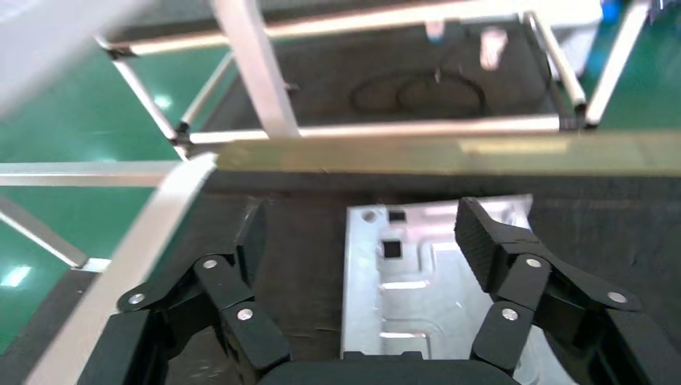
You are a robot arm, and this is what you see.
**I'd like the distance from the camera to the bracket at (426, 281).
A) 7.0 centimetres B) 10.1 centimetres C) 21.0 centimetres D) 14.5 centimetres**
C

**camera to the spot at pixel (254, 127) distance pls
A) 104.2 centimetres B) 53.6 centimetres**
A

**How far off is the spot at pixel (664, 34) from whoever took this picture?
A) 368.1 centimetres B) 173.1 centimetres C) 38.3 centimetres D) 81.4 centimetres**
B

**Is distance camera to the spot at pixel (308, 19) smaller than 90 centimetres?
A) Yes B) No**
A

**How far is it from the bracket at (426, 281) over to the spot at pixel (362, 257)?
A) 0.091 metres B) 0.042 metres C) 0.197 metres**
B

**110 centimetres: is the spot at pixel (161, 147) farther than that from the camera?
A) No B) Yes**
B

